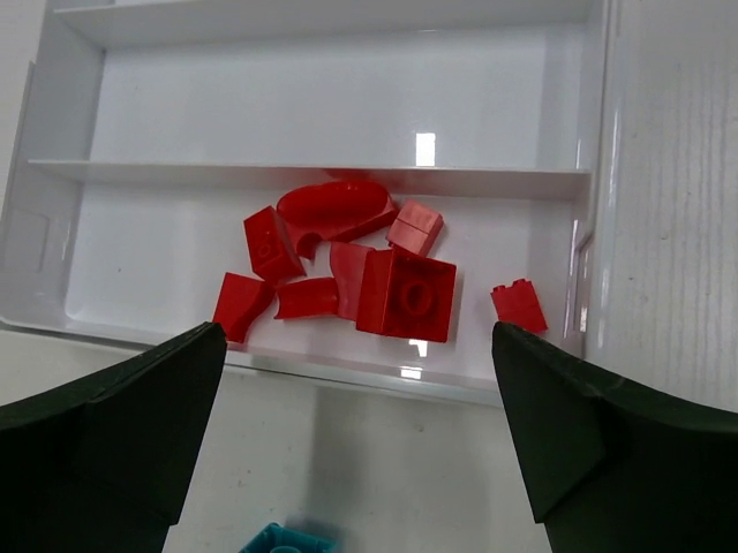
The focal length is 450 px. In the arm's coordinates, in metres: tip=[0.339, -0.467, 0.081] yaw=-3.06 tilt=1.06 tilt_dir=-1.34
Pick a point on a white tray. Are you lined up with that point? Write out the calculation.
White tray: pixel (175, 115)
Spot straight below the gripper: (371, 334)
Offset right in the image ≈ -0.114 m
Offset up in the image ≈ 0.118 m
Image right, in the arm's axes = (cos(yaw), sin(yaw)) = (cos(-3.06), sin(-3.06)) = (-0.997, -0.082)
Image up, in the arm's axes = (-sin(yaw), cos(yaw)) = (0.082, -0.997)
Move = offset right × image right + offset up × image up = -0.114 × (-0.997, -0.082) + 0.118 × (0.082, -0.997) = (0.123, -0.108) m
New position = tip + move = (0.339, -0.467) + (0.123, -0.108) = (0.462, -0.575) m
Length of the move = √(0.123² + (-0.108)²) = 0.164 m
Lined up (within 0.02 m)? 0.164 ≥ 0.02, so no
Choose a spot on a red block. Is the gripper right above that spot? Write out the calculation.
Red block: pixel (406, 300)
Spot straight below the gripper: (371, 334)
Offset right in the image ≈ 0.013 m
Offset up in the image ≈ 0.013 m
Image right, in the arm's axes = (cos(yaw), sin(yaw)) = (cos(-3.06), sin(-3.06)) = (-0.997, -0.082)
Image up, in the arm's axes = (-sin(yaw), cos(yaw)) = (0.082, -0.997)
Move = offset right × image right + offset up × image up = 0.013 × (-0.997, -0.082) + 0.013 × (0.082, -0.997) = (-0.012, -0.014) m
New position = tip + move = (0.339, -0.467) + (-0.012, -0.014) = (0.327, -0.481) m
Length of the move = √((-0.012)² + (-0.014)²) = 0.018 m
Lined up (within 0.02 m)? 0.018 < 0.02, so yes
